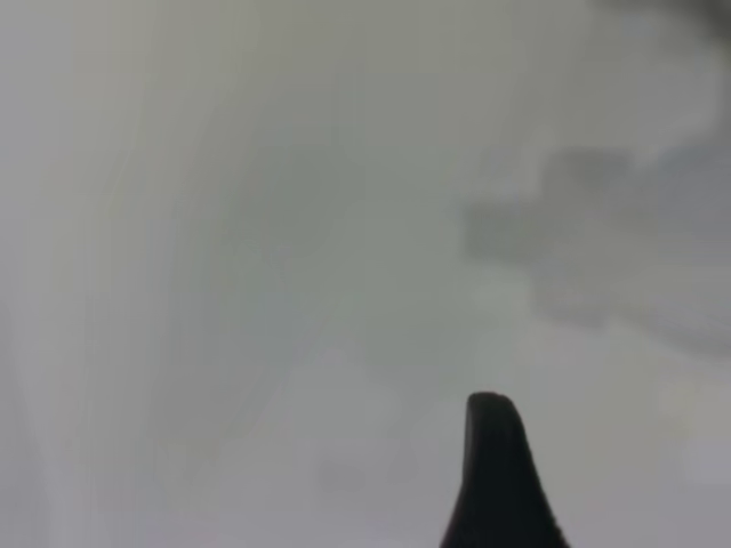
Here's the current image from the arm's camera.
range to pixel (x=125, y=532) - 37.1cm.
pixel (x=137, y=524) distance from viewpoint - 36.4cm.
farther from lens, pixel (x=653, y=241) or pixel (x=417, y=346) - Pixel (x=417, y=346).
pixel (x=51, y=119) depth estimate - 27.7cm.
pixel (x=368, y=142) camera range - 22.6cm.
pixel (x=432, y=212) camera range - 22.7cm.
